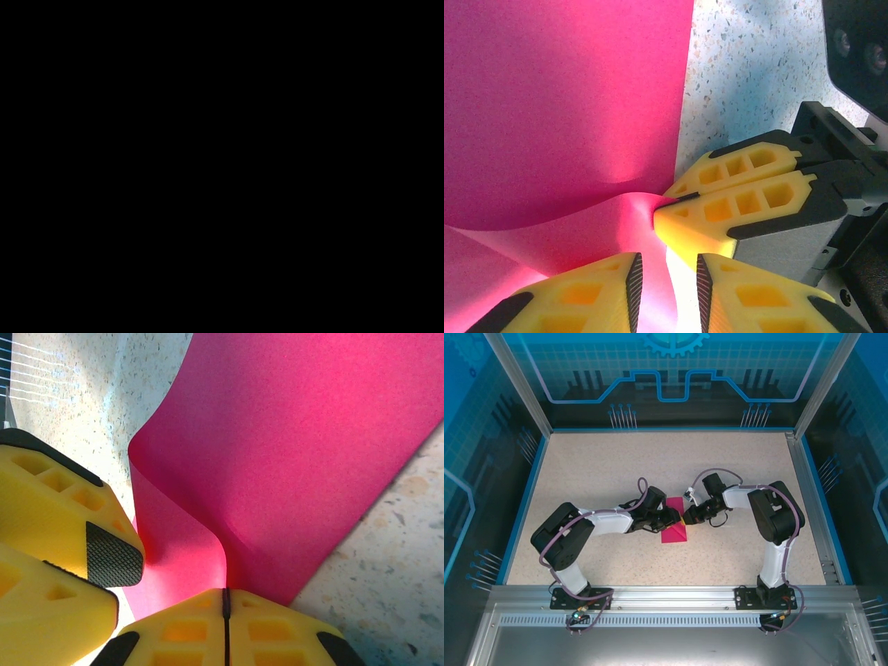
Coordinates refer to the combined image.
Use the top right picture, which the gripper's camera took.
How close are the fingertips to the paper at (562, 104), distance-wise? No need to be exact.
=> Approximately 7cm.
